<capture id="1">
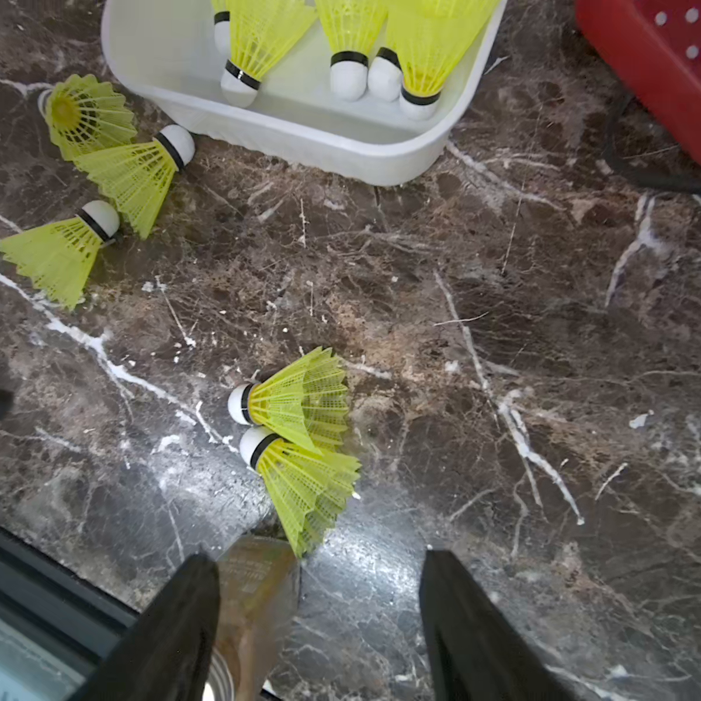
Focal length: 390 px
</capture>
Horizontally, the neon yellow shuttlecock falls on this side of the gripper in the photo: left
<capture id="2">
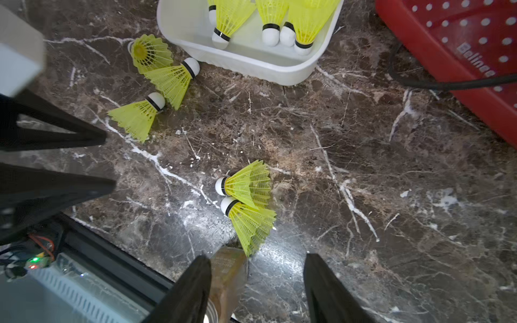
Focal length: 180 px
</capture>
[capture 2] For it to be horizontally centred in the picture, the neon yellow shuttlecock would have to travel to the right.
